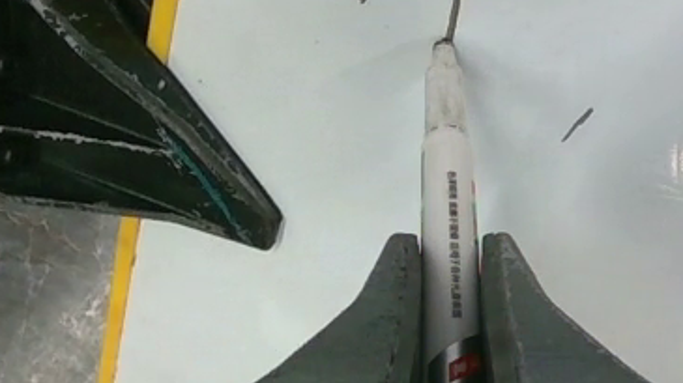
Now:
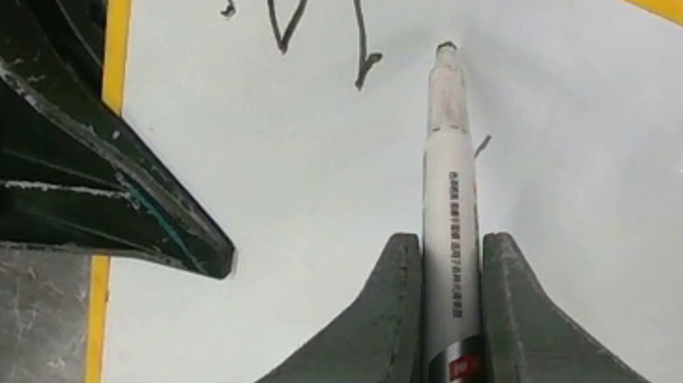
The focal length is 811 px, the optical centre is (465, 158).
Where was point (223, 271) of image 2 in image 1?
[268, 242]
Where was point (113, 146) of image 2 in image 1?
[158, 98]
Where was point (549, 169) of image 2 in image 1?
[660, 157]
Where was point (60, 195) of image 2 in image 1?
[95, 149]
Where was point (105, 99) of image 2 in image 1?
[151, 45]
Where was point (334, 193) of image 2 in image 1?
[403, 167]
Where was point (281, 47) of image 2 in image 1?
out of view
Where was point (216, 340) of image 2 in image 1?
[250, 315]
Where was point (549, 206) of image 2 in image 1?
[653, 199]
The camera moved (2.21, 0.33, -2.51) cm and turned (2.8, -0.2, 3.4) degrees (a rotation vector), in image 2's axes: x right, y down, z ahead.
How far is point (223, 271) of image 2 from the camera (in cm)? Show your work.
In image 1: (268, 242)
Lens distortion: small
Corrected for the turn = (268, 242) rotated by (-2.8, 0.2, -3.4) degrees = (276, 294)
Disparity in x = 276 - 223 = 53 px
Pixels from centre = 276 - 465 = -189 px
Depth = (focal length · move right - pixels from centre · move ahead) / disparity = (811 · 2.21 - (-189) · (-2.51)) / 53 = (1792.31 - 474.39) / 53 = 1317.92 / 53 = 24.9 cm
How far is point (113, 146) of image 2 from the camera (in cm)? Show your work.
In image 1: (158, 98)
Lens distortion: small
Corrected for the turn = (158, 98) rotated by (-2.8, 0.2, -3.4) degrees = (160, 156)
Disparity in x = 160 - 113 = 47 px
Pixels from centre = 160 - 465 = -305 px
Depth = (focal length · move right - pixels from centre · move ahead) / disparity = (811 · 2.21 - (-305) · (-2.51)) / 47 = (1792.31 - 765.55) / 47 = 1026.76 / 47 = 21.8 cm
